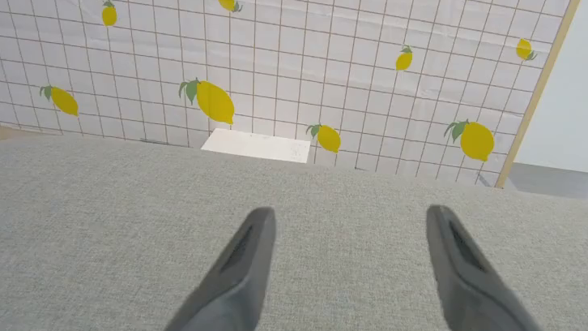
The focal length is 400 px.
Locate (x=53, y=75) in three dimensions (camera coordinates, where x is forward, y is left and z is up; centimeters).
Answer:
(92.2, 52.2, 19.6)

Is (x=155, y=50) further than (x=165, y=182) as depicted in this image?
Yes

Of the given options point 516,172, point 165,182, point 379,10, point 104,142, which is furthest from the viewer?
point 516,172

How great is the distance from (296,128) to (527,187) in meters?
0.735

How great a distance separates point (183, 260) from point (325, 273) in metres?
0.090

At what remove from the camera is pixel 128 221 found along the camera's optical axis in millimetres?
289

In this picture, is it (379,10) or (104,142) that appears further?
(379,10)

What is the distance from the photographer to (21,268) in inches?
9.62

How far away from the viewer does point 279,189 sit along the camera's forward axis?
34.2 cm

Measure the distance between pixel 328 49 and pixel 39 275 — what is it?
68.6 cm

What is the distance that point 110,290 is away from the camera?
0.759 feet

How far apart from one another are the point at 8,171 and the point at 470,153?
0.841m

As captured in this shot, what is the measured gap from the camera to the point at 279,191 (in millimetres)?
339

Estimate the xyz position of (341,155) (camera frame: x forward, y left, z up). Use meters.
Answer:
(0.931, -0.112, 0.025)

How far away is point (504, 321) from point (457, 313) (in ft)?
0.041

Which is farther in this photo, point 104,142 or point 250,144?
point 250,144

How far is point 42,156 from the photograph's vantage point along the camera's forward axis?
0.381 meters

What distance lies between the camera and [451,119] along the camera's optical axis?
0.854 meters

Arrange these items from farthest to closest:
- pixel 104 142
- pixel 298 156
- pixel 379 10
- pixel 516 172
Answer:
pixel 516 172
pixel 298 156
pixel 379 10
pixel 104 142

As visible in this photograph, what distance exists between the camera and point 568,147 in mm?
1042

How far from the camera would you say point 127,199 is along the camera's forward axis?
1.030 feet

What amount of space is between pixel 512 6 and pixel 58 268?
0.826m

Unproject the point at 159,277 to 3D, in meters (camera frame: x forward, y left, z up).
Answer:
(0.242, 0.081, -0.067)
